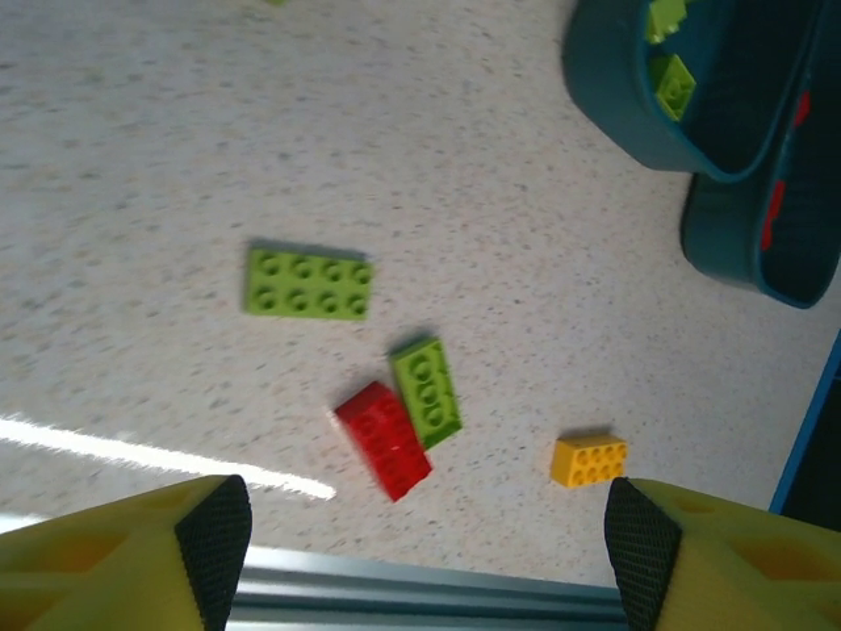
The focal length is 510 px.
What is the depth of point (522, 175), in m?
0.326
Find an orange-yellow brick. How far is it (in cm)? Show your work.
Location: (588, 459)
Opposite edges: (586, 436), (590, 482)
Size in the image = √((590 - 586)² + (482 - 436)²) = 46 px
Physical size ≈ 3.5 cm
Depth = focal length × physical size / size in the image = 510 × 3.5 / 46 = 38.8 cm
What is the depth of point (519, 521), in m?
0.388
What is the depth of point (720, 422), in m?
0.531
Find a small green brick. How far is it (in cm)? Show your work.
Location: (291, 285)
Opposite edges: (247, 281), (369, 289)
Size in the image = √((369 - 247)² + (289 - 281)²) = 122 px
Physical size ≈ 6.2 cm
Depth = focal length × physical size / size in the image = 510 × 6.2 / 122 = 25.9 cm
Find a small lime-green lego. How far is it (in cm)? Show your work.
Location: (673, 84)
Opposite edges: (655, 59), (686, 106)
Size in the image = √((686 - 655)² + (106 - 59)²) = 56 px
Physical size ≈ 4.0 cm
Depth = focal length × physical size / size in the image = 510 × 4.0 / 56 = 36.4 cm
